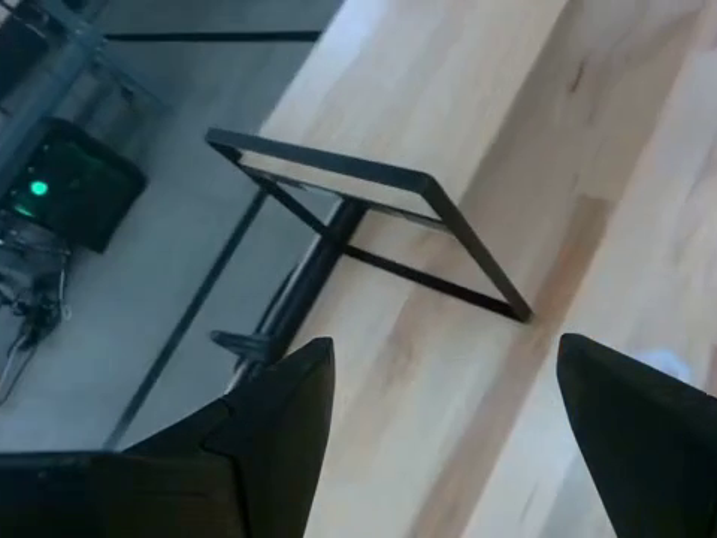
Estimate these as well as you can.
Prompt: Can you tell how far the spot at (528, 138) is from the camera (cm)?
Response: 42.4 cm

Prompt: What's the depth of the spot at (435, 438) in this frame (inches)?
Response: 13.9 in

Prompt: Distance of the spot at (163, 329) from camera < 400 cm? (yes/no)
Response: Yes

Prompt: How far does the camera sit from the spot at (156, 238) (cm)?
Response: 246.7 cm

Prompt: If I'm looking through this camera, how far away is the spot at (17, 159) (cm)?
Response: 243.1 cm

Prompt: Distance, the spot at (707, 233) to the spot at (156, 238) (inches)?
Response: 97.8 in

